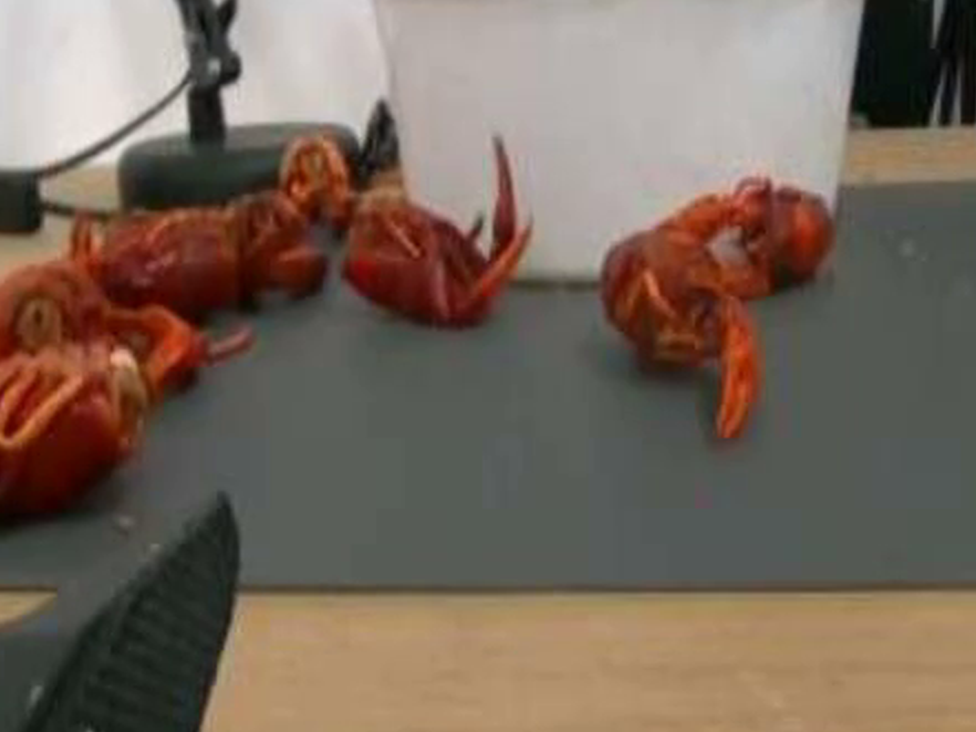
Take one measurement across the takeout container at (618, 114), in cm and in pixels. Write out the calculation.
True size ≈ 18.0 cm
Edges: (399, 128), (849, 101)
Size in pixels = sqrt((849 - 399)^2 + (128 - 101)^2) = 451 px
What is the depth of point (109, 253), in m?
0.379
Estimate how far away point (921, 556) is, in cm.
21.7
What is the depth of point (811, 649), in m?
0.193
